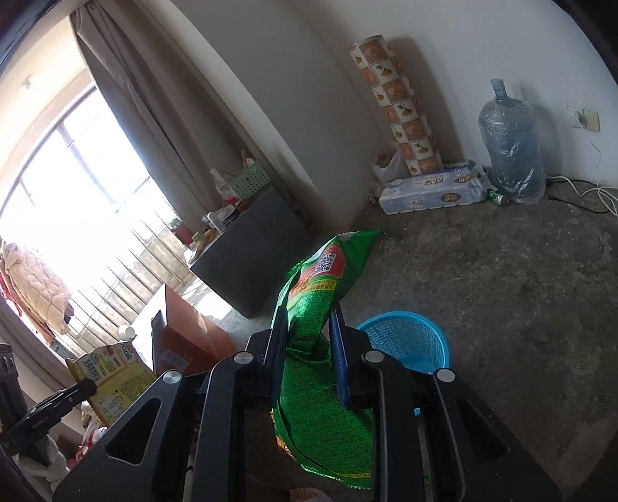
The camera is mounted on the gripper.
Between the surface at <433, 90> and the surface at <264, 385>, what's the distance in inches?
50.1
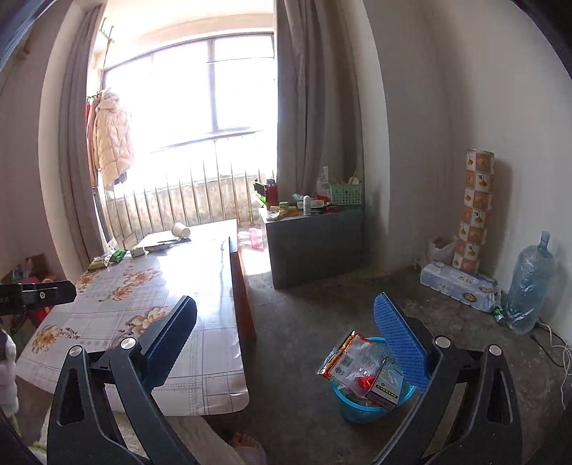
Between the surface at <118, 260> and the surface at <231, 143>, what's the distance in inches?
72.8
